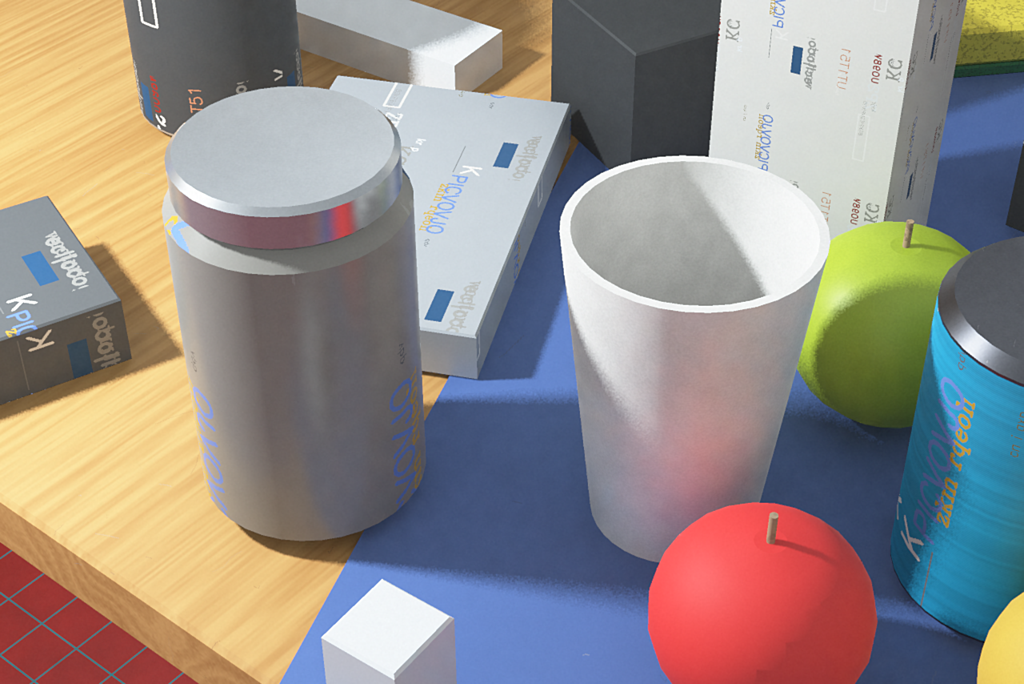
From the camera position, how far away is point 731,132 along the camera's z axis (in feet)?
2.080

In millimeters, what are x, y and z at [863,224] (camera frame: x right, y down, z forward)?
(128, -43, 629)

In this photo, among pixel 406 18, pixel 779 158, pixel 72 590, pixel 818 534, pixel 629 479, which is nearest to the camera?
pixel 818 534

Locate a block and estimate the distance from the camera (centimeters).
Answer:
(402,42), 79.2 centimeters

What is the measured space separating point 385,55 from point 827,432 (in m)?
0.302

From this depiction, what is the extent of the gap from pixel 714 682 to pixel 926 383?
0.110 metres

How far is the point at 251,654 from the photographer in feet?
1.756

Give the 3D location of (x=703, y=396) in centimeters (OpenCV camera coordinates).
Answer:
(5.6, 1.6, 50.5)

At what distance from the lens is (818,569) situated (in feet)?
1.576

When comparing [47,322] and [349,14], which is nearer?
[47,322]

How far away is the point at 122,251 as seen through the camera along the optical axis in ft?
2.298

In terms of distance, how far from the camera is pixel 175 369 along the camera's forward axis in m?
0.642

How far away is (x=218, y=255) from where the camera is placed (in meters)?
0.498

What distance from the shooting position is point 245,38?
731 mm

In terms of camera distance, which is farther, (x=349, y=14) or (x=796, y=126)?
(x=349, y=14)

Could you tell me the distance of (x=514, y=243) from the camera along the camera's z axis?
666mm

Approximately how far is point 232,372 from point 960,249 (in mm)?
251

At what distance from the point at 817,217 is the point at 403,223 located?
12.4cm
